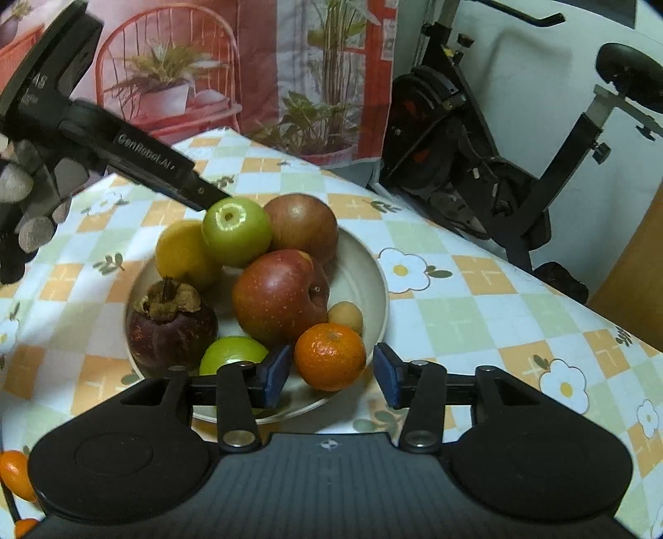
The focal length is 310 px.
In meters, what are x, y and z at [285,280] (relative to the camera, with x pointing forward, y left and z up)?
(0.170, 0.025, -0.003)

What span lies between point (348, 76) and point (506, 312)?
870mm

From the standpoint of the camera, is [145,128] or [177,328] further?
[145,128]

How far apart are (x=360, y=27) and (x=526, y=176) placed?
646 millimetres

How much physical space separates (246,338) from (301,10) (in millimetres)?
886

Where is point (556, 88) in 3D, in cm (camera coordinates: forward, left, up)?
(65.4, -72.7, 59.6)

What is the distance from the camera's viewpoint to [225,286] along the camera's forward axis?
23.6 centimetres

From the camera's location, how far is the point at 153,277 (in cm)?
22.3

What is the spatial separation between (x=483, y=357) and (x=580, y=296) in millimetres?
865

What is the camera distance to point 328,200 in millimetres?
340

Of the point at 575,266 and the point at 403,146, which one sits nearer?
the point at 575,266

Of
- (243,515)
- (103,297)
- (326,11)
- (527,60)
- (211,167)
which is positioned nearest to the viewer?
(243,515)

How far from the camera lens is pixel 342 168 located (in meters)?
1.065

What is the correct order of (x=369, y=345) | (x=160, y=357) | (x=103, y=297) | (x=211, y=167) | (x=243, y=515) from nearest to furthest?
(x=243, y=515) < (x=160, y=357) < (x=369, y=345) < (x=103, y=297) < (x=211, y=167)

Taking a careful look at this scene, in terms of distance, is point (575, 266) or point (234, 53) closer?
point (234, 53)

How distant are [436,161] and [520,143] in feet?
1.105

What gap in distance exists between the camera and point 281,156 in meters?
0.428

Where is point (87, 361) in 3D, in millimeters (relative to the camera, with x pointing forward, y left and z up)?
(183, 192, -69)

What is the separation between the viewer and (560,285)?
30.57 inches

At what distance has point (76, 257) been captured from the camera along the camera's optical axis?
0.861ft

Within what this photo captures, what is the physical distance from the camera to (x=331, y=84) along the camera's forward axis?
2.678 feet

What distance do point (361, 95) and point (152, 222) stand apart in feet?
2.701

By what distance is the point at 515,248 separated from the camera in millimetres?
768
